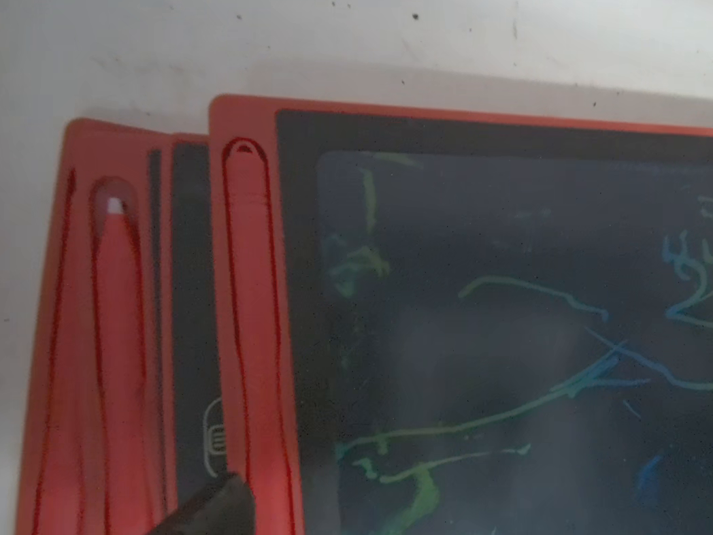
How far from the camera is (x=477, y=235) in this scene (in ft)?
0.403

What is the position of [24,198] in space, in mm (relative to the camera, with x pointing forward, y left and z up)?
(134, 81, 15)

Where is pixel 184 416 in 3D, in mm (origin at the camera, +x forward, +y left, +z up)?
(118, 40, -34)

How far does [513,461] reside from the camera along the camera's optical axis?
12.1cm

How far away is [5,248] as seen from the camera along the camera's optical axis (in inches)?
5.25

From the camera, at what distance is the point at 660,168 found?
0.130m

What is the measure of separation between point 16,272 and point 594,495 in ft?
0.547

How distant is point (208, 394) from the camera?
0.117 m

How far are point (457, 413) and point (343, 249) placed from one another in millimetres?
51

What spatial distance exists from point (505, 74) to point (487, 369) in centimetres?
9.0

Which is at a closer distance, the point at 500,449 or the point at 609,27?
the point at 500,449

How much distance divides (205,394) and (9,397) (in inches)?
2.12

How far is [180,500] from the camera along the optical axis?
4.54 inches

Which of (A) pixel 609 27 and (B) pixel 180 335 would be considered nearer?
(B) pixel 180 335

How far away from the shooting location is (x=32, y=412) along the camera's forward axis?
0.124m

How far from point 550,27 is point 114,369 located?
15.9 cm

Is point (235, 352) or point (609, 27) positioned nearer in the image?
point (235, 352)

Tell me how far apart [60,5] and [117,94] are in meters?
0.023

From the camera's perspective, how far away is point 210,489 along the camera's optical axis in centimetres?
9.1

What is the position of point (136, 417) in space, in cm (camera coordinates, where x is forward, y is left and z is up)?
(12.1, 5.1, -3.5)

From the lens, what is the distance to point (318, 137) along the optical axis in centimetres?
11.7
